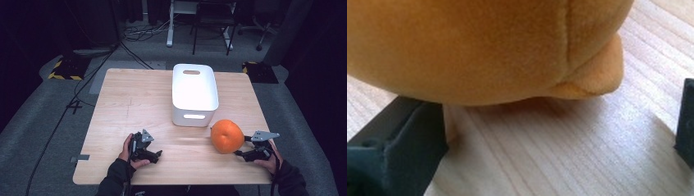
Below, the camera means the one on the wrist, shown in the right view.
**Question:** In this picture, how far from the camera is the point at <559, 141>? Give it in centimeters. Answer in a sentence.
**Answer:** From the viewpoint of this photo, the point at <559, 141> is 10.1 centimeters away.

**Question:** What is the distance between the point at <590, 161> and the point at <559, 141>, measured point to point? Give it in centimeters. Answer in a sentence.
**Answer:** In the real scene, the point at <590, 161> and the point at <559, 141> are separated by 1.2 centimeters, point to point.

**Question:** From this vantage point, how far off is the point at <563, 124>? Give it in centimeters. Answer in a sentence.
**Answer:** The photo places the point at <563, 124> at a depth of 10.4 centimeters.

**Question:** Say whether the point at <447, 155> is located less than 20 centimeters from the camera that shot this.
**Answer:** yes

